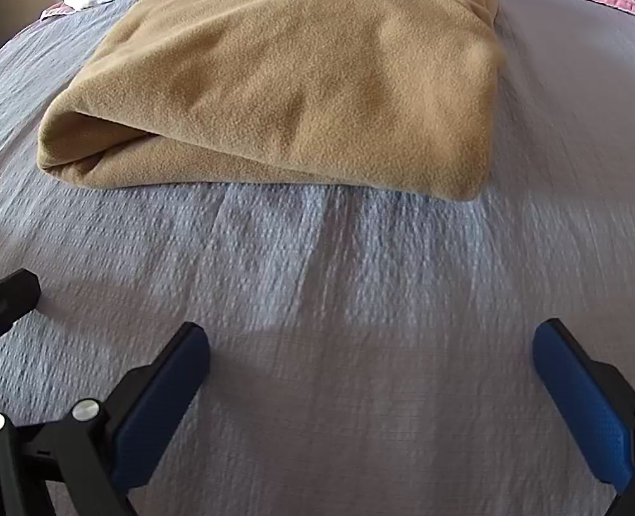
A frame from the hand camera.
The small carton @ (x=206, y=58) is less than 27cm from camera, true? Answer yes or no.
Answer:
I can't tell, because I don't see any small carton.
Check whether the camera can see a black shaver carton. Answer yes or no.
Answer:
no
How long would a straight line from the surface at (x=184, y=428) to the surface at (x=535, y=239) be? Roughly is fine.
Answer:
14cm
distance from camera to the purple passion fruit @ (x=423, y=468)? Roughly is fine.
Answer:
I don't see the purple passion fruit anywhere in the frame.
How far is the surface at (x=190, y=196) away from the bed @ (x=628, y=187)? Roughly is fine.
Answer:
20cm
